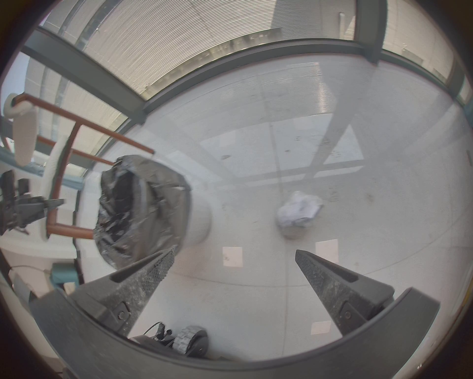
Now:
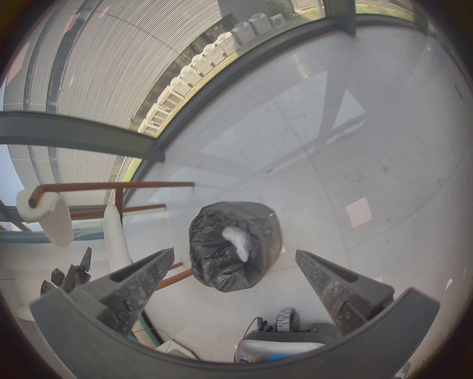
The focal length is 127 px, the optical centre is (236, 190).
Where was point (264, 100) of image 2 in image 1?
[254, 88]
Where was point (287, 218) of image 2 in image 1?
[224, 217]
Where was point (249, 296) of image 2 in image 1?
[163, 294]
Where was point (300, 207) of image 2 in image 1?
[243, 210]
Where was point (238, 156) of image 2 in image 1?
[203, 134]
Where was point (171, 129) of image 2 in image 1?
[162, 95]
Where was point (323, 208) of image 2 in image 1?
[272, 221]
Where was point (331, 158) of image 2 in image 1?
[302, 163]
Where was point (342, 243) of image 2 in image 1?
[283, 275]
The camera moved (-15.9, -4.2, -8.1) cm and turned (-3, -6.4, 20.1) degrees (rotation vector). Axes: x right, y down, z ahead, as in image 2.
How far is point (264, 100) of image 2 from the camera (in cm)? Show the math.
Same point in image 1: (254, 88)
Lens distortion: too large to triangulate
Estimated depth ~ 49.4 cm
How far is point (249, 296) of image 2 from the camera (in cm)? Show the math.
Same point in image 1: (163, 294)
Lens distortion: too large to triangulate
Estimated depth ~ 52.1 cm
